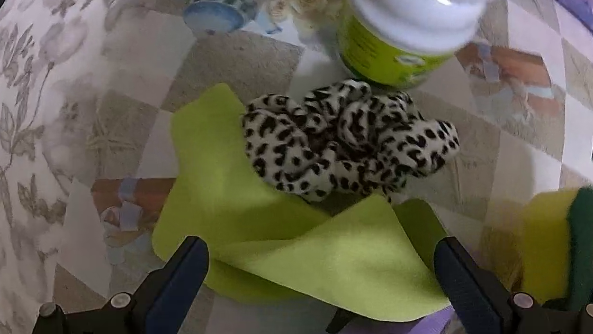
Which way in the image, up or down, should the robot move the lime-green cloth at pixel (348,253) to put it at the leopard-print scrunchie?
Up

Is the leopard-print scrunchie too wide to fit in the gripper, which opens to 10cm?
No

